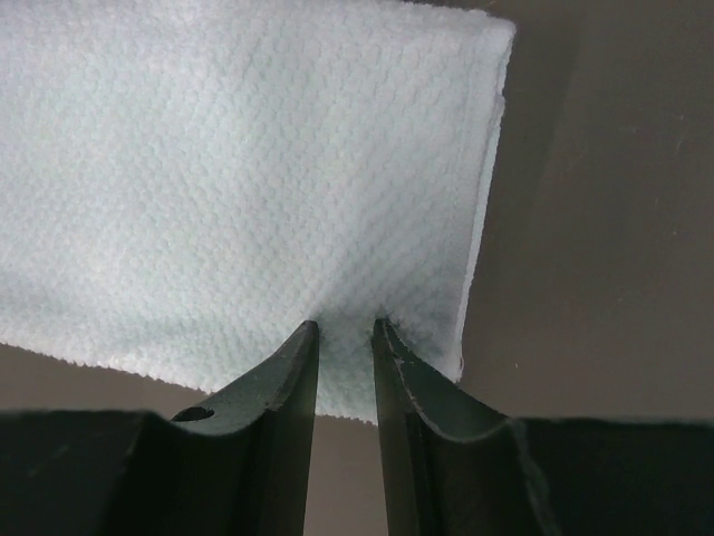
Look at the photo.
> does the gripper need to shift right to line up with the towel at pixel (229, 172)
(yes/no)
no
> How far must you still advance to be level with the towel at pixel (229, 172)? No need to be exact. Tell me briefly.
About 4 cm.
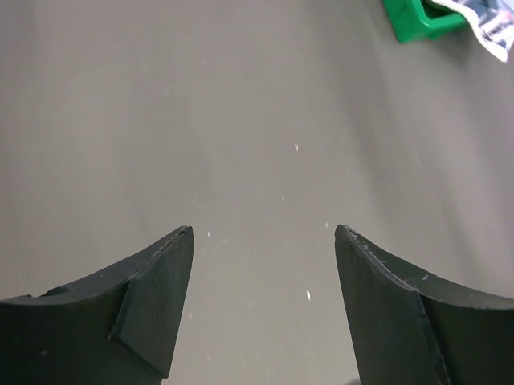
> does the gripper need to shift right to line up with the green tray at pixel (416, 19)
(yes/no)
yes
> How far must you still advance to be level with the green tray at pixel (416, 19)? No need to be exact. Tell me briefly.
About 36 cm.
